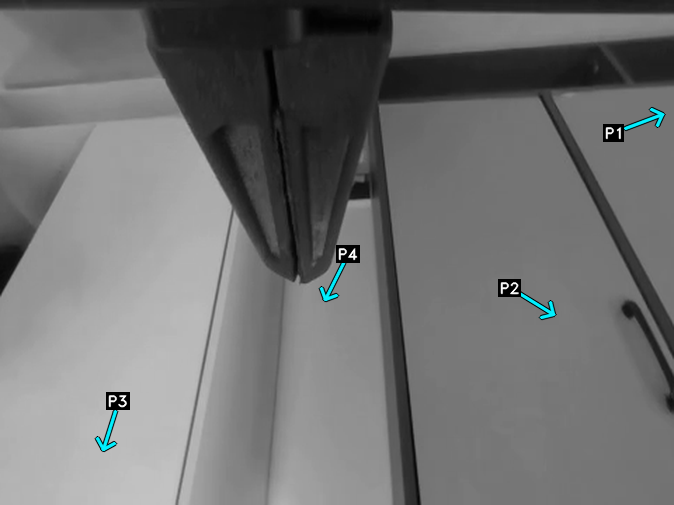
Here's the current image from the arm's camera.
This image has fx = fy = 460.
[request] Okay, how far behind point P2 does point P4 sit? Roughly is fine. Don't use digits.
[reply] three hundred eighteen millimetres
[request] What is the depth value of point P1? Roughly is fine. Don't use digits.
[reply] five hundred forty millimetres
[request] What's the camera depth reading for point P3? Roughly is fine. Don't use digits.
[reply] three hundred forty-four millimetres
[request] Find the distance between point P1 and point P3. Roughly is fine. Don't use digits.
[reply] six hundred seventy-four millimetres
